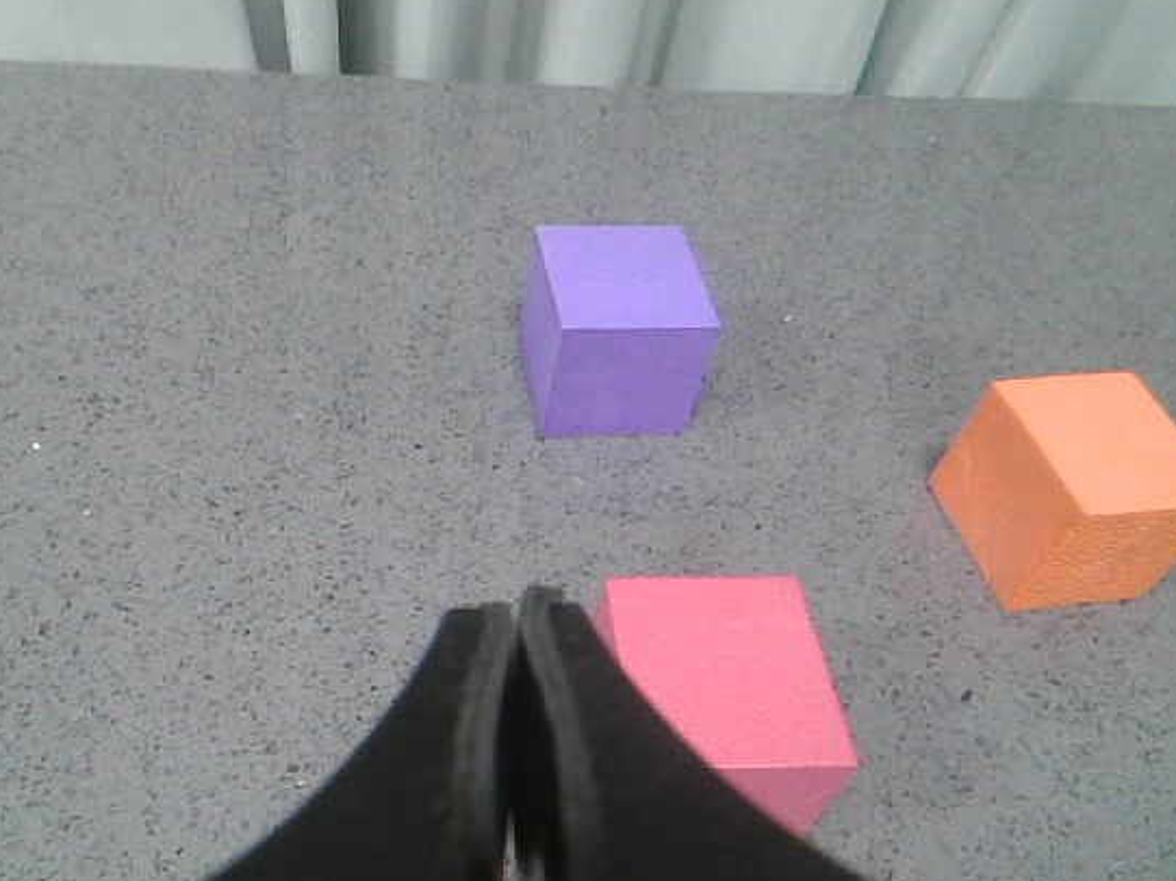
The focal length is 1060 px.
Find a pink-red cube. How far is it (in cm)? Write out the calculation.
Location: (727, 686)
Endpoints: (662, 577), (850, 775)
Size in the image = sqrt((850 - 662)^2 + (775 - 577)^2) = 273 px
Actual size: about 7.2 cm
Distance from the camera = focal length * actual size / size in the image = 1060 * 7.2 / 273 = 28.0 cm
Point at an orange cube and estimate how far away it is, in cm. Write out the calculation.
Location: (1077, 487)
Endpoints: (1057, 376), (1078, 603)
Size in the image = sqrt((1078 - 1057)^2 + (603 - 376)^2) = 228 px
Actual size: about 8.3 cm
Distance from the camera = focal length * actual size / size in the image = 1060 * 8.3 / 228 = 38.6 cm
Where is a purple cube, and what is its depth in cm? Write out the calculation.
Location: (619, 330)
Endpoints: (619, 226), (619, 432)
Size in the image = 432 - 226 = 206 px
Actual size: about 8.2 cm
Distance from the camera = focal length * actual size / size in the image = 1060 * 8.2 / 206 = 42.2 cm
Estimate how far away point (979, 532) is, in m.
0.402
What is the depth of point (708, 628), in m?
0.304
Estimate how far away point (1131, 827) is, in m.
0.339
